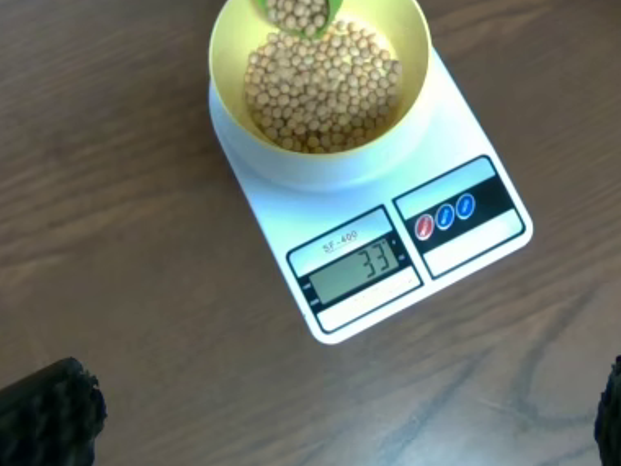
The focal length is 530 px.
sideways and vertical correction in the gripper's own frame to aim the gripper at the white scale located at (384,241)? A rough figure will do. right by 1 inch, then down by 3 inches
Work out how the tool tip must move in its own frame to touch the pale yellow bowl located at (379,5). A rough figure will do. right by 1 inch, then up by 2 inches, then forward by 10 inches
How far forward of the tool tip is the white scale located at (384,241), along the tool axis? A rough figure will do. 8 inches
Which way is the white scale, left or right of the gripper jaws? right
